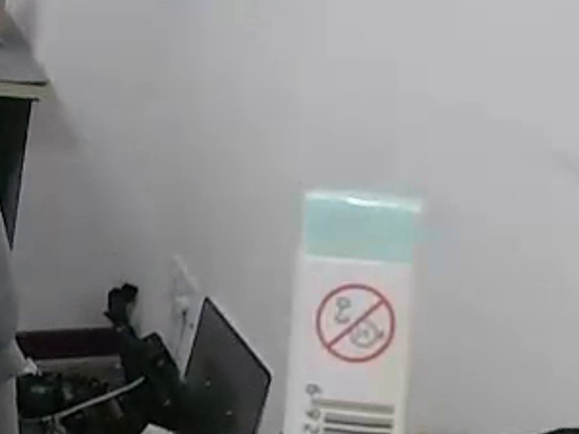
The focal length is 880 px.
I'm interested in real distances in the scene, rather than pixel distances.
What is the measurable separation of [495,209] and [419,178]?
4.48 inches

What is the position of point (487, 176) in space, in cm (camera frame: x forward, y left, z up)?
(89.5, -20.5, 4.2)

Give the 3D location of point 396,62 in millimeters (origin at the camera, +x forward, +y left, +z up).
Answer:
(1001, -123, 178)

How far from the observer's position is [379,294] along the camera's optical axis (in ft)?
0.460

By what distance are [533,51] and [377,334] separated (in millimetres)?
757

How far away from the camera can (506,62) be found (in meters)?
0.869

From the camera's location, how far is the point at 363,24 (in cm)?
104.6

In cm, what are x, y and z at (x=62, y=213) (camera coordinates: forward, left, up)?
(170.0, 43.0, 0.8)

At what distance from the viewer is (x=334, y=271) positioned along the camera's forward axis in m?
0.140

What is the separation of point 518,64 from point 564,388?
321 mm

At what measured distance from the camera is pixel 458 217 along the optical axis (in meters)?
0.932

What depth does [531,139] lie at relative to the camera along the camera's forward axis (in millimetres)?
847

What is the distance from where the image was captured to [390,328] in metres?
0.140

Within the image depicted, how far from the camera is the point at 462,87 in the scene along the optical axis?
0.919m

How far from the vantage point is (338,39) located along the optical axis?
1.086m

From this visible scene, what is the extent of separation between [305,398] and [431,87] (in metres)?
0.848
